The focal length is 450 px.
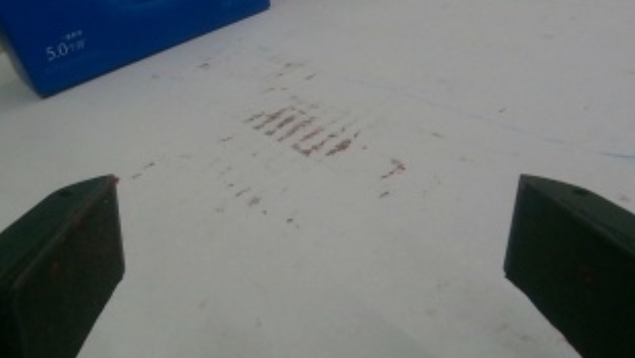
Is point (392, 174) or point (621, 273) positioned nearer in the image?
point (621, 273)

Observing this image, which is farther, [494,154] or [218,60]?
[218,60]

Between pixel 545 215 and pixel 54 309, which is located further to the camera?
pixel 545 215

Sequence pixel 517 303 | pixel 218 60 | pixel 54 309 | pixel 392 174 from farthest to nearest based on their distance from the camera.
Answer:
pixel 218 60
pixel 392 174
pixel 517 303
pixel 54 309

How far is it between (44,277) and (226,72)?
0.959 feet

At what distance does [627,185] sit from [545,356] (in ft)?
0.29

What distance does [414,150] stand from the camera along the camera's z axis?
21.9cm

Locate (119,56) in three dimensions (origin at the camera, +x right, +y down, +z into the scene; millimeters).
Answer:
(-175, -109, 377)

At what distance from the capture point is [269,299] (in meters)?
0.16

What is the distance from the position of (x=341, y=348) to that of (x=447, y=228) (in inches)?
2.54

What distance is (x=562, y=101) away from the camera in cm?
23.8

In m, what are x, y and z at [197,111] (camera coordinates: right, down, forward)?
(-0.080, -0.045, 0.289)

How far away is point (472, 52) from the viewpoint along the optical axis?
304 mm

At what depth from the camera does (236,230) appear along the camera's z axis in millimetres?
189

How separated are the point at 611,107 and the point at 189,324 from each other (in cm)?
21.7

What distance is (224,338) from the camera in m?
0.15

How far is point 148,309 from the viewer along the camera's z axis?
0.16 m

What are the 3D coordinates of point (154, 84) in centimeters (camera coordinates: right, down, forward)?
(-12.9, -7.5, 34.1)

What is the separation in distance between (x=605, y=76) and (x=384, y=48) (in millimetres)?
138

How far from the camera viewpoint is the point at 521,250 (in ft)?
0.33

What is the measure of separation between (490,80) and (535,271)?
0.19 meters

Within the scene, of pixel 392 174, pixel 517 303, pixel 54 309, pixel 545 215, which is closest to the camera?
pixel 54 309

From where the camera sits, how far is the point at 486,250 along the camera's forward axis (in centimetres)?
16.4
